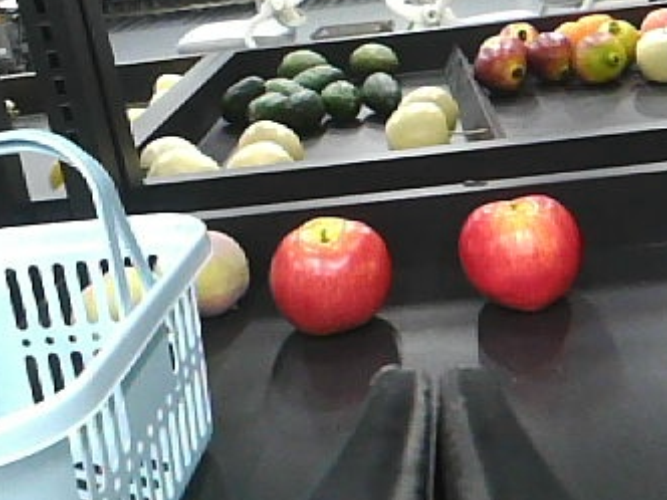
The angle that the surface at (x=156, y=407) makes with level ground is 85°.
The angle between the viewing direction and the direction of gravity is 68°.
